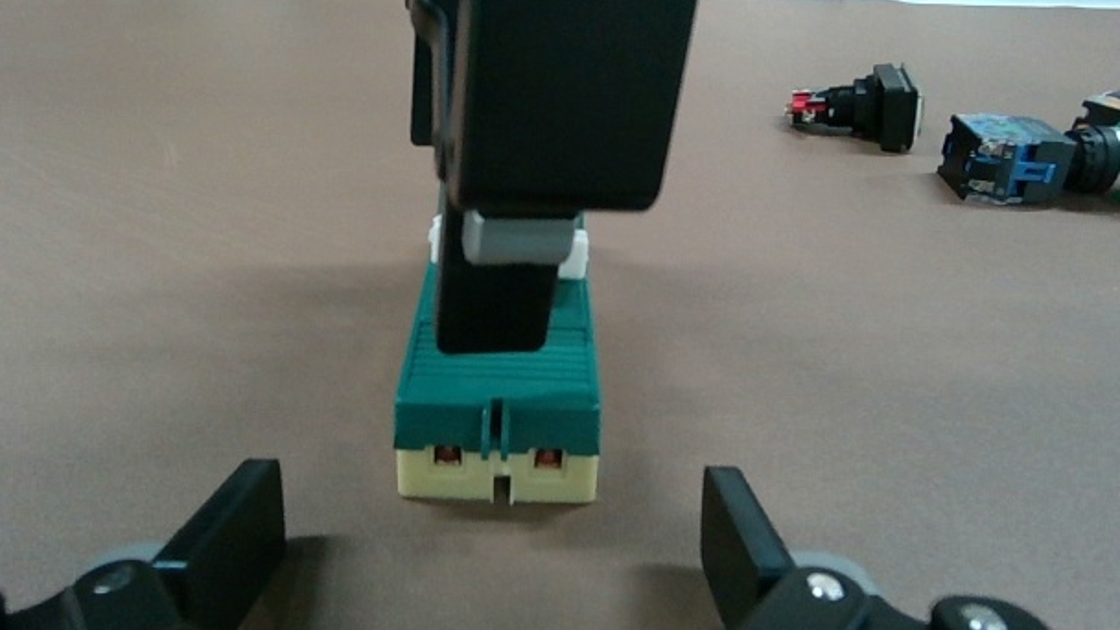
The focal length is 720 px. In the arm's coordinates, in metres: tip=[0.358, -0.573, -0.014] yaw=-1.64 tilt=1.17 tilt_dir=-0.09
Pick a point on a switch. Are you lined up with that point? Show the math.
Switch: at (498, 402)
Spot straight below the gripper: (491, 504)
Gap right in the image: about 0.001 m
Gap up in the image: about -0.003 m
Image right, in the arm's axes = (cos(yaw), sin(yaw)) = (cos(-1.64), sin(-1.64)) = (-0.069, -0.998)
Image up, in the arm's axes = (-sin(yaw), cos(yaw)) = (0.998, -0.069)
Move = gap right * image right + gap up * image up = 0.001 * (-0.069, -0.998) + (-0.003) * (0.998, -0.069) = (-0.003, -0.001) m
Target = tip + move = (0.358, -0.573) + (-0.003, -0.001) = (0.355, -0.574) m
Distance to move = sqrt((-0.003)^2 + (-0.001)^2) = 0.003 m
Lined up (within 0.02 m)? 0.003 < 0.02, so yes
